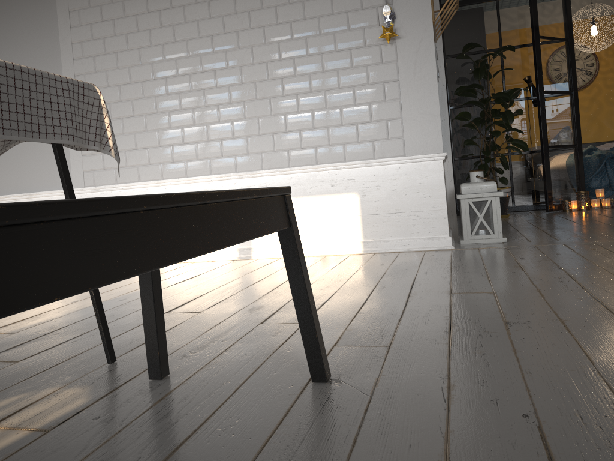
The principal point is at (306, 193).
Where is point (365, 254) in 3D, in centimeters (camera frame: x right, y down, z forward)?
(37, 38, 338)

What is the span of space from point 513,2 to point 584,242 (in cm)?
363

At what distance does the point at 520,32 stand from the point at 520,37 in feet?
0.19

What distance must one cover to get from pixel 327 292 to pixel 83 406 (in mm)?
1223

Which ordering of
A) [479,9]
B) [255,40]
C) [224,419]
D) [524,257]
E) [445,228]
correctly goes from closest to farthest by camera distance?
[224,419] → [524,257] → [445,228] → [255,40] → [479,9]

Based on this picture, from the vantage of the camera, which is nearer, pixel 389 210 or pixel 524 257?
pixel 524 257

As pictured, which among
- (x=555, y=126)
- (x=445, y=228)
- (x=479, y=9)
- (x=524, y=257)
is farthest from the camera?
(x=479, y=9)

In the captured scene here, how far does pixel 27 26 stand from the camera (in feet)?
13.4

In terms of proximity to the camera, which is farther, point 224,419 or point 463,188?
point 463,188

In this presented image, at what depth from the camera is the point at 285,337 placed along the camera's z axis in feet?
5.34

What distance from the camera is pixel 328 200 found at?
350 cm

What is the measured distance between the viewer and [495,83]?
229 inches

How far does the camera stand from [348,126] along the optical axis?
3431mm

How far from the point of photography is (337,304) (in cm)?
201

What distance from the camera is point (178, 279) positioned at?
9.78 ft

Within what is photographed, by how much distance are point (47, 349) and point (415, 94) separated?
247 centimetres

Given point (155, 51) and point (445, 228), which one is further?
point (155, 51)

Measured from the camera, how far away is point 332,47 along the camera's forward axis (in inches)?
135

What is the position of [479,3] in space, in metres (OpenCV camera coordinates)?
(1.90, -2.09, 5.84)

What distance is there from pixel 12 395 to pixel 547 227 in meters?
3.75

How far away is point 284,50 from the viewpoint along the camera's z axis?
3523 mm

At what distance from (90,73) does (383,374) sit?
3.49 m

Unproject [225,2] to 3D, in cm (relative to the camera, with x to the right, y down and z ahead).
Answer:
(-56, -131, 363)
